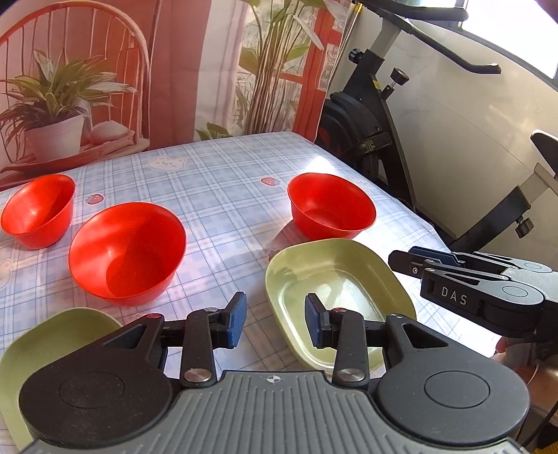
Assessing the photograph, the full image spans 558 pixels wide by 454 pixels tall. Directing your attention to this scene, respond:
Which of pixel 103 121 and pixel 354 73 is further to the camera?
pixel 354 73

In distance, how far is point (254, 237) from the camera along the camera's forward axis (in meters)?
0.32

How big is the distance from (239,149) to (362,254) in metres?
0.32

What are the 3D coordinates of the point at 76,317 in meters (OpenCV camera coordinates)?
(-0.163, 0.068, 0.164)

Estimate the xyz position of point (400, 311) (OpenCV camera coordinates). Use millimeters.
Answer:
(141, 84, 256)

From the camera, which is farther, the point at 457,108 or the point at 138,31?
the point at 457,108

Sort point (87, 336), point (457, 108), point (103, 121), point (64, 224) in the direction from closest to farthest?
point (87, 336) → point (64, 224) → point (103, 121) → point (457, 108)

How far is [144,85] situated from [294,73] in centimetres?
38.6

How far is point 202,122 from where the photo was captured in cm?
58.8

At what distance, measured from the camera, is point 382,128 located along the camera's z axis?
27.81 inches

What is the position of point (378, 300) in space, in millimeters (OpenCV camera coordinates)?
(121, 75, 277)

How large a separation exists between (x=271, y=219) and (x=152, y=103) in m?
0.40

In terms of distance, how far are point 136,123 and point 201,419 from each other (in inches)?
24.13

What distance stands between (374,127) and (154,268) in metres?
0.74

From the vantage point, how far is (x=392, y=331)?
0.08 metres

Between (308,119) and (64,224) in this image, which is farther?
(308,119)

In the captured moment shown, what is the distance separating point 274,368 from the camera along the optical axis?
0.21 metres

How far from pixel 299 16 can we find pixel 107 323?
71.2 centimetres

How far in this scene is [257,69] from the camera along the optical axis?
0.55 m

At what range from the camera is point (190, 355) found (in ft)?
0.22

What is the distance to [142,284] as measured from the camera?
9.48 inches

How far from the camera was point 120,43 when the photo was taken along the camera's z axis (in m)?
0.34

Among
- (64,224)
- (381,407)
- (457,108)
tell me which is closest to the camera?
(381,407)
